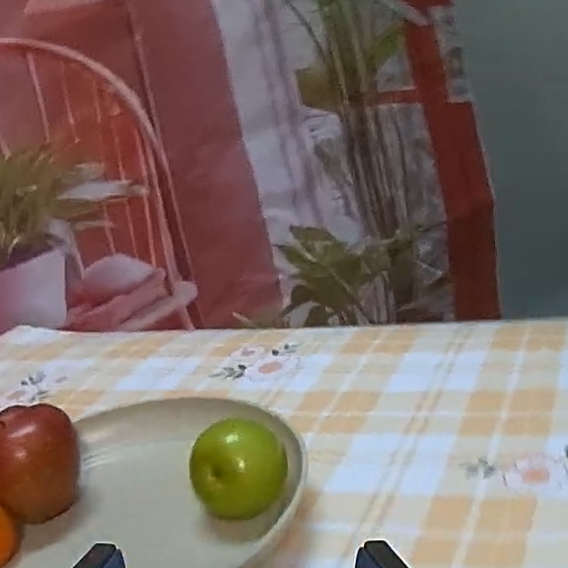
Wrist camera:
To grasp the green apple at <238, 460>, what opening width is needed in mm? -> Around 45 mm, I'd say.
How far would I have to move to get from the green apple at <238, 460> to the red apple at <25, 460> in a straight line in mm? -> My estimate is 107 mm.
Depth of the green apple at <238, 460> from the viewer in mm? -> Around 330 mm.
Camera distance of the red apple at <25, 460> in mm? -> Depth: 352 mm.
